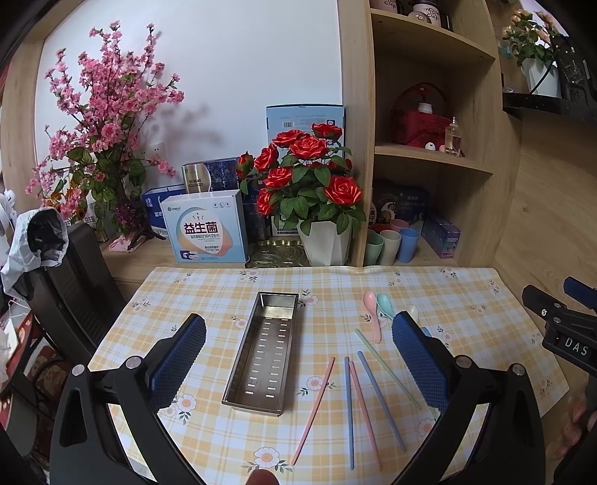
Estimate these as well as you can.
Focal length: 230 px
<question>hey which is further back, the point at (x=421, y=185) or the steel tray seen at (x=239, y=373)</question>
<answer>point at (x=421, y=185)</answer>
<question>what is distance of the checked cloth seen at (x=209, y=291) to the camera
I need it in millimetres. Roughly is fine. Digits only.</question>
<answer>591</answer>
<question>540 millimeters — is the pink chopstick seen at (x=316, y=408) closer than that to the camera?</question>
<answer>yes</answer>
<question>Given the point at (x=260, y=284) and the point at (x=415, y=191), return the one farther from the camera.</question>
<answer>point at (x=415, y=191)</answer>
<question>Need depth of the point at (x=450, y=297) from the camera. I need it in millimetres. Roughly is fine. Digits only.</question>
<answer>528</answer>
